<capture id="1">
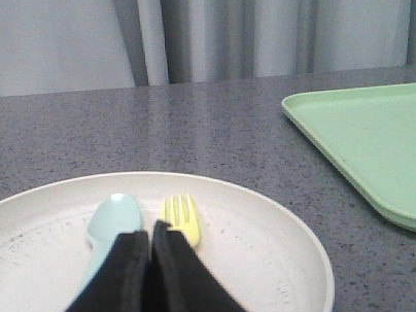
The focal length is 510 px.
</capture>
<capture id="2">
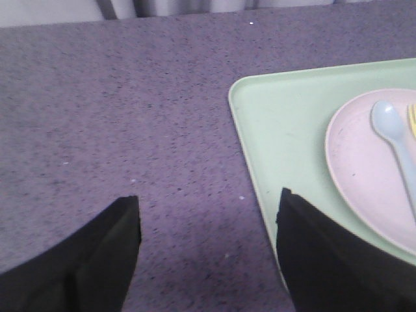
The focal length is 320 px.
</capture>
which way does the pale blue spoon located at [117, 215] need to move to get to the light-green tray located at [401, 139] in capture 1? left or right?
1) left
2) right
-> 2
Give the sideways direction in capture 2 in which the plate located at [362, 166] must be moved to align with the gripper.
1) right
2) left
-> 2
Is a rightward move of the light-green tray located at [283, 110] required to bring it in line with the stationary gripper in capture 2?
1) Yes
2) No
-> 2
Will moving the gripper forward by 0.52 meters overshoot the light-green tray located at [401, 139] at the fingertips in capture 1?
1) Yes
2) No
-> 1
